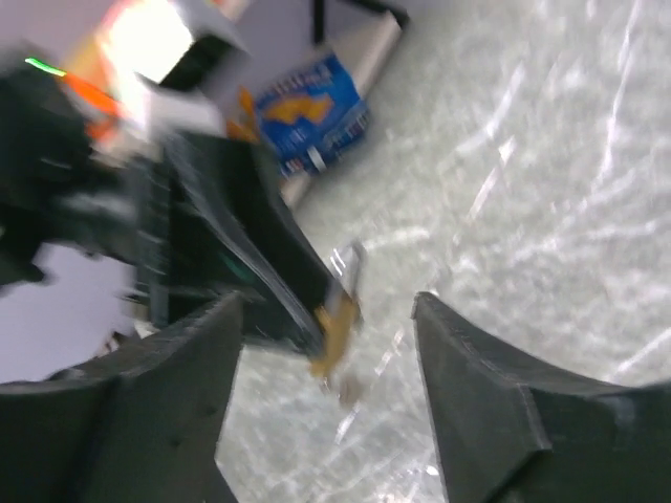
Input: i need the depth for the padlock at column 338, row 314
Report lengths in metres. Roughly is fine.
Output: 0.19 metres
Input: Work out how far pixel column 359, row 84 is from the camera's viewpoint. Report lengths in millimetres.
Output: 617 millimetres
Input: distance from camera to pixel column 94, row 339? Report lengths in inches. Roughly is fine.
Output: 28 inches
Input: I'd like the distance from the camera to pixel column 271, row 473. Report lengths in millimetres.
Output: 373 millimetres
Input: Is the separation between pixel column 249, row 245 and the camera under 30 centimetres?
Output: yes
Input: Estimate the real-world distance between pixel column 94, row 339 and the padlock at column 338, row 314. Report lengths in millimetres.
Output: 698 millimetres
